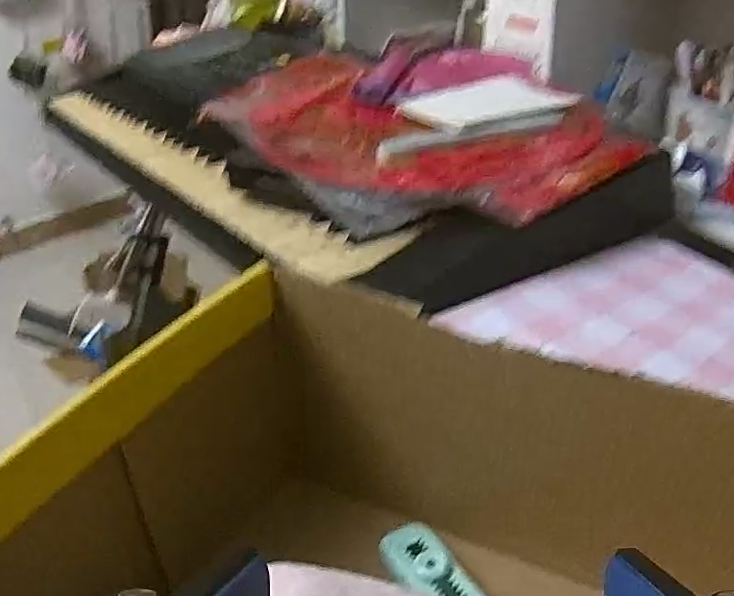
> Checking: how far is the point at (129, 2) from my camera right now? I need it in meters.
approximately 2.233 meters
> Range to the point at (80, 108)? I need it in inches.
approximately 39.9 inches
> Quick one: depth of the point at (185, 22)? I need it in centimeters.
approximately 208.3 centimeters
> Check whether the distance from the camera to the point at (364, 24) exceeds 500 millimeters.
yes
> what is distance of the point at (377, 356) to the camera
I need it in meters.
approximately 0.286 meters
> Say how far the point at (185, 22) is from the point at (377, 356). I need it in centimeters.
approximately 208.6 centimeters
